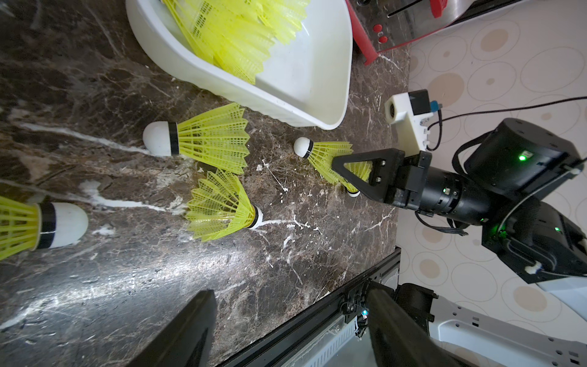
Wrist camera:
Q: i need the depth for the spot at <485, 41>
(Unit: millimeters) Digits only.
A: 621
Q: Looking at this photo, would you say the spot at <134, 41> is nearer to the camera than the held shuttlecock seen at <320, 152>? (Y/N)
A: Y
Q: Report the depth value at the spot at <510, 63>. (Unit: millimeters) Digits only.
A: 583
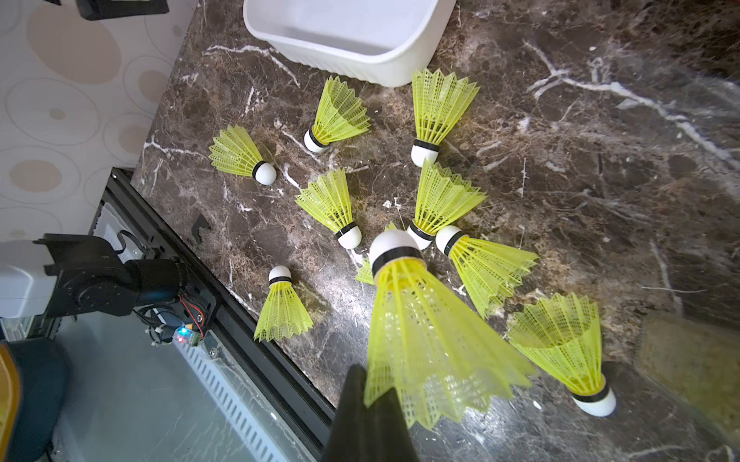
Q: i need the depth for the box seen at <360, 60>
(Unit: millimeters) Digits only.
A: 244
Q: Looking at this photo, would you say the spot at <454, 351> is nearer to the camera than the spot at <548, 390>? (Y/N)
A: Y
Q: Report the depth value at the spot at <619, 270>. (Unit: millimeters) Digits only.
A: 209
